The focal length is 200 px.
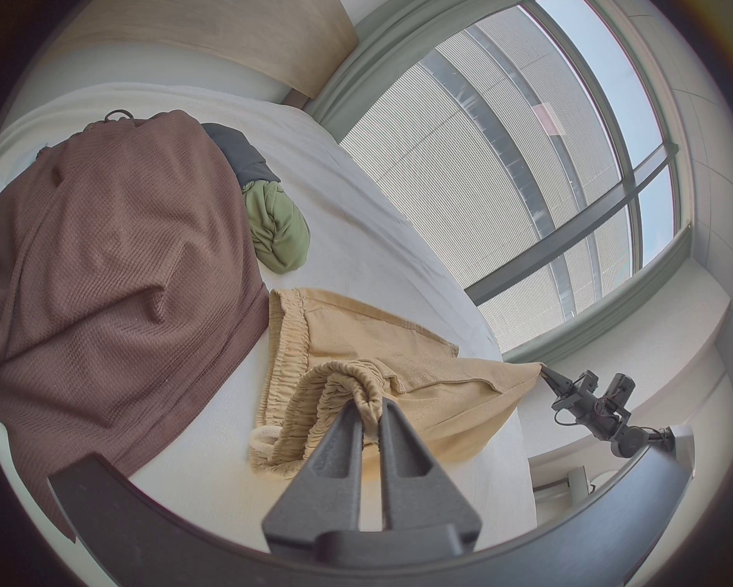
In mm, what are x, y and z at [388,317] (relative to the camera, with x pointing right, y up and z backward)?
(37, -39, -331)

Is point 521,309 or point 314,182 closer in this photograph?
point 314,182

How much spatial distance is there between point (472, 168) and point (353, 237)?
3.372 feet

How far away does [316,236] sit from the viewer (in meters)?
0.325

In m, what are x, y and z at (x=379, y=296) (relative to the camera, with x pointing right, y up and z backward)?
(0.023, -0.006, -0.369)

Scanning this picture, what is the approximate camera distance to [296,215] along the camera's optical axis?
0.240 meters

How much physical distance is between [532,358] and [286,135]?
2212 mm

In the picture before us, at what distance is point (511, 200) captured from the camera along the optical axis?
1.023 meters

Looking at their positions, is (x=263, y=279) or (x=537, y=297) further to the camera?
(x=537, y=297)

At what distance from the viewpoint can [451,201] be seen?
1.092 m

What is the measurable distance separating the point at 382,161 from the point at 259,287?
1.125 meters

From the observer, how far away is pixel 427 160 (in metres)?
0.977

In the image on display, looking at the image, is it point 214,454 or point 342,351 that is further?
point 342,351

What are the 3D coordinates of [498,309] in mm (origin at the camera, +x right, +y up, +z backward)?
(1008, -118, -1363)

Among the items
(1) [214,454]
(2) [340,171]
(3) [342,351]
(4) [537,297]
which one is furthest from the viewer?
(4) [537,297]

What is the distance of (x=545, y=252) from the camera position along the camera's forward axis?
1.065 meters

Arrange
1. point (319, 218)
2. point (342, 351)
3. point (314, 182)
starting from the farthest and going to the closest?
point (314, 182) → point (319, 218) → point (342, 351)

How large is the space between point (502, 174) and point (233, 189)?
1359mm

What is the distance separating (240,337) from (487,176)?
136.7cm

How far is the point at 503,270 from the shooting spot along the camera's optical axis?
1275 millimetres

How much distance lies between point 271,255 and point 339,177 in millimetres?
465

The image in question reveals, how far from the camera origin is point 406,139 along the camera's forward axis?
926mm

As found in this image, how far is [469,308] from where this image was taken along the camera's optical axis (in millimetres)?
1066
